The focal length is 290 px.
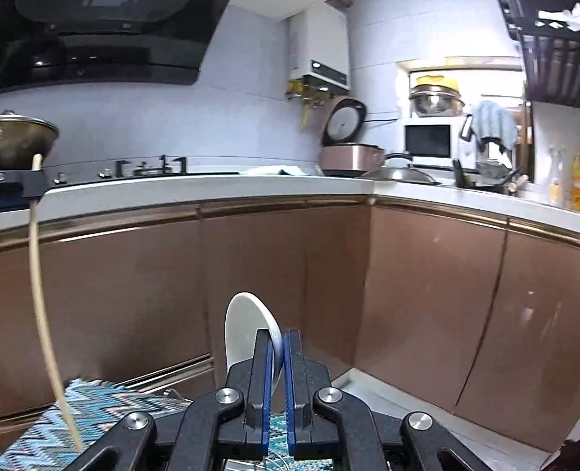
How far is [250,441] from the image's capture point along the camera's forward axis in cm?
5.9

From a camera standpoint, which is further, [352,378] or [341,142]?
[341,142]

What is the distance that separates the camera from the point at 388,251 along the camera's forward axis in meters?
0.914

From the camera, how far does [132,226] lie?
0.443m

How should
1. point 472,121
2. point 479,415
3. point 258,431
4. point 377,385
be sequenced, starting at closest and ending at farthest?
point 258,431
point 479,415
point 472,121
point 377,385

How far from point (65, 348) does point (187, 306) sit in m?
0.260

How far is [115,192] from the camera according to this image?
40.9cm

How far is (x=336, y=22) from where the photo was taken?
1288 millimetres

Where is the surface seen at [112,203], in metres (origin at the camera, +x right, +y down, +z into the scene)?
(-0.284, -0.058, 0.407)

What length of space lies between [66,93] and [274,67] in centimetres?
93.8

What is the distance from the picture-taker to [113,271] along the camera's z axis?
42.7 centimetres

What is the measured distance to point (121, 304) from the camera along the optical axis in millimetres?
443

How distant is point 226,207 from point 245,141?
0.752m

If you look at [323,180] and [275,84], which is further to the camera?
[275,84]

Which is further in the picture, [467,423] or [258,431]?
[467,423]

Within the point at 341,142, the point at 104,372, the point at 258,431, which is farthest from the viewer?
the point at 341,142

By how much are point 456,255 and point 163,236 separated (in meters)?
0.751

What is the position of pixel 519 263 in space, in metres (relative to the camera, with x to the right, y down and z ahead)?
(0.615, 0.056, 0.598)

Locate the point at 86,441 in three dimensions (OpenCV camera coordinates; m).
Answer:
(-0.289, 0.285, 0.257)

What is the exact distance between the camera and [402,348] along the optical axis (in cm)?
89.7

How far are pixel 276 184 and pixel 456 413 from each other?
0.927 m

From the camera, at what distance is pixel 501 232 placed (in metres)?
0.634

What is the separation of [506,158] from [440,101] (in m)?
0.427
